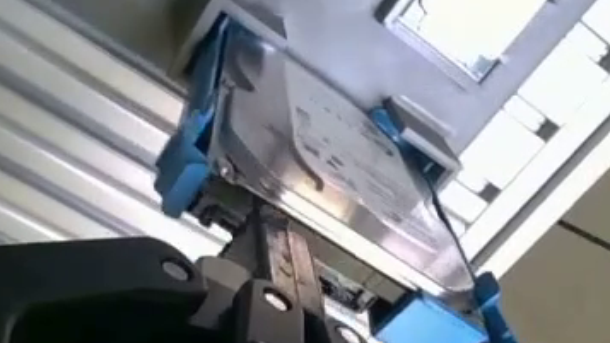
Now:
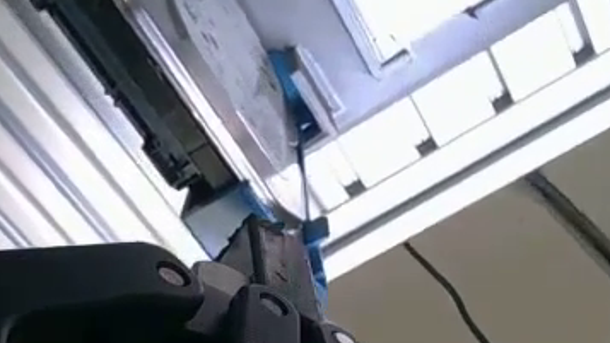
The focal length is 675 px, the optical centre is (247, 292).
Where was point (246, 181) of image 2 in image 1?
[419, 288]
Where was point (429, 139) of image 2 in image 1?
[547, 121]
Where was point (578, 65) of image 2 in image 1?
out of view
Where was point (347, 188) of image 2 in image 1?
[482, 194]
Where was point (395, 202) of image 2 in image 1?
[533, 190]
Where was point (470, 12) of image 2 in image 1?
[551, 0]
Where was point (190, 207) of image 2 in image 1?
[377, 324]
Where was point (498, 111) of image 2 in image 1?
[609, 71]
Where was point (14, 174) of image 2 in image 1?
hidden
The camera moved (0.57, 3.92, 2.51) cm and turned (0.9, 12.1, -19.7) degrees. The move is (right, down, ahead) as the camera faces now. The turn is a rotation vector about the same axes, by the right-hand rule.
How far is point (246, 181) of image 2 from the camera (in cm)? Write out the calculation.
Same point in image 1: (419, 288)
Lens distortion: small
With the camera's turn undone = (419, 288) rotated by (-0.9, -12.1, 19.7) degrees = (265, 331)
Shift in y = 331 - 181 = 150 px
Pixels from centre = 331 - 292 = 39 px
Depth = (focal length × move down - pixels from centre × move ahead) / shift = (675 × 3.92 - 39 × 2.51) / 150 = (2646 - 97.89) / 150 = 2548.11 / 150 = 17.0 cm
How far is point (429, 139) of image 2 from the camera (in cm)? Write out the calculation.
Same point in image 1: (547, 121)
Lens distortion: small
With the camera's turn undone = (547, 121) rotated by (-0.9, -12.1, 19.7) degrees = (425, 224)
Shift in y = 224 - 139 = 85 px
Pixels from centre = 224 - 292 = -68 px
Depth = (focal length × move down - pixels from centre × move ahead) / shift = (675 × 3.92 - (-68) × 2.51) / 85 = (2646 - (-170.68)) / 85 = 2816.68 / 85 = 33.1 cm
